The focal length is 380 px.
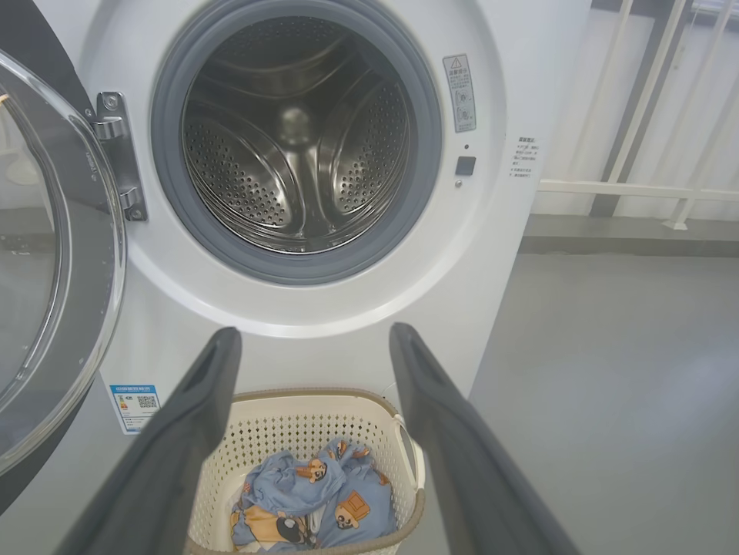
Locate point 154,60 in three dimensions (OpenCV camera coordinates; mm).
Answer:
(-213, -216, 345)

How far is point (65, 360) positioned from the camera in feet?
0.897

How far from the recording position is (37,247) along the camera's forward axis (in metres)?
0.272

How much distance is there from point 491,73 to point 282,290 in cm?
35.9

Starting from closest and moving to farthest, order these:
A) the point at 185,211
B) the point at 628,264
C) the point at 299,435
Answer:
1. the point at 185,211
2. the point at 299,435
3. the point at 628,264

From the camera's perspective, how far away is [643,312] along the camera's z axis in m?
1.116

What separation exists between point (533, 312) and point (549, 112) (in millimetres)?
722

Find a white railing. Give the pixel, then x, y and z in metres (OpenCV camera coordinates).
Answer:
(664, 188), at (1.172, -0.355, 1.604)

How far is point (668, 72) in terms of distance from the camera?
4.452ft

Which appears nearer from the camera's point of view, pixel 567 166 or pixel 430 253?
pixel 430 253

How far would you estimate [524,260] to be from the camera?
133.7cm

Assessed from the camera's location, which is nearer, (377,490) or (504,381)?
(377,490)

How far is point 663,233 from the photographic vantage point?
1.552m

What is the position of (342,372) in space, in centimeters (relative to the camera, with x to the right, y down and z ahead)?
(-4.3, 14.5, 57.8)

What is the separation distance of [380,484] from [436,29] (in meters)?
0.547

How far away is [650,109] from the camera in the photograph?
1408 millimetres

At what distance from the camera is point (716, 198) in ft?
5.463

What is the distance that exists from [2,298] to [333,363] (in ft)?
1.320
